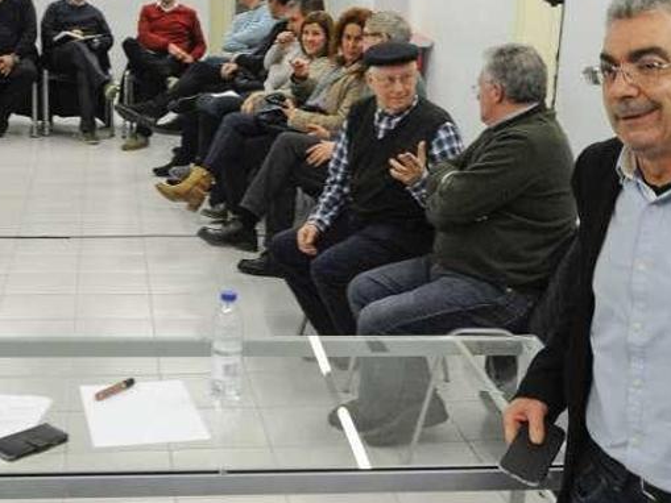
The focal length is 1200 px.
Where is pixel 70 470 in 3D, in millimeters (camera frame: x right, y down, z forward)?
(-413, 343, 1907)

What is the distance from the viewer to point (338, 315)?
4.06m

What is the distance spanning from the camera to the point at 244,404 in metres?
2.24

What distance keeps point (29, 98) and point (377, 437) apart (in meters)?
7.58

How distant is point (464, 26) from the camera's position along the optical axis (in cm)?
671

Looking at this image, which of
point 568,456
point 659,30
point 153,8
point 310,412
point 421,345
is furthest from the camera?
point 153,8

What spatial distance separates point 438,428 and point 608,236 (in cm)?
66

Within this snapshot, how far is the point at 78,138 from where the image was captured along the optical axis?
30.3 feet

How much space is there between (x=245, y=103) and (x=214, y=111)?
0.47 metres

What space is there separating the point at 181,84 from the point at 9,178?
1.39 metres

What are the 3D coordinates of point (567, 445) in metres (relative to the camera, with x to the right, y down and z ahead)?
(0.33, 0.27, 1.68)

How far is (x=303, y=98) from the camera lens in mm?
6163

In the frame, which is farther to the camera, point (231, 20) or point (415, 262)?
point (231, 20)

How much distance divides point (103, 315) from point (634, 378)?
3688 mm

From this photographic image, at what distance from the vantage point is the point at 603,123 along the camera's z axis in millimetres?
4516

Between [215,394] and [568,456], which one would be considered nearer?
[568,456]

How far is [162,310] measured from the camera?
5.07m

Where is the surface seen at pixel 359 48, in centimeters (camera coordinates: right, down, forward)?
(11, -94, 558)

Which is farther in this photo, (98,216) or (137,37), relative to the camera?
(137,37)

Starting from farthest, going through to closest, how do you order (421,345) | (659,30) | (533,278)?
(533,278)
(421,345)
(659,30)

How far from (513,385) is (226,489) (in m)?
0.79

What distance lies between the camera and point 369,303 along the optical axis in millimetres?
3685

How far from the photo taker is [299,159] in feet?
17.7
